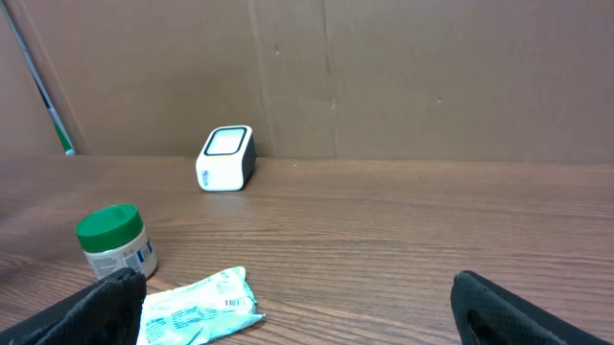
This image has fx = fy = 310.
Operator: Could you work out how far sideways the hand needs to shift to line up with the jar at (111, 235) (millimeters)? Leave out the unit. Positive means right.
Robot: -212
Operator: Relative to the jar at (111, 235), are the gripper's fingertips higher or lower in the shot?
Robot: lower
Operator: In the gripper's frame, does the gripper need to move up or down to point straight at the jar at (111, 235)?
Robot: down
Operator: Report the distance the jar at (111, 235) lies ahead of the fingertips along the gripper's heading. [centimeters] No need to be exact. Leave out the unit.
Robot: 21
